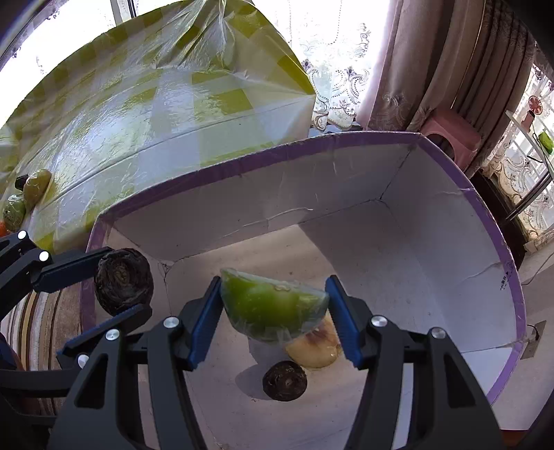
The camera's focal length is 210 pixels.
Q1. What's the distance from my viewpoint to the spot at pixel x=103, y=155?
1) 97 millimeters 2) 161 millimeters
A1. 2

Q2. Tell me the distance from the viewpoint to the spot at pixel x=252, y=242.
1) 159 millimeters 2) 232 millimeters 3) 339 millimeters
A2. 2

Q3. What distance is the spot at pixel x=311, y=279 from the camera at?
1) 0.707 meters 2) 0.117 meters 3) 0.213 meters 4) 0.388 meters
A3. 3

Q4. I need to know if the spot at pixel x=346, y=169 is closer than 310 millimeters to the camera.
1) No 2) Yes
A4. 2

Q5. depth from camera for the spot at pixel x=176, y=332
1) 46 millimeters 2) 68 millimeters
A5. 2

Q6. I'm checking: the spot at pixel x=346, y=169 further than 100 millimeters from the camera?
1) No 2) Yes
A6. 2

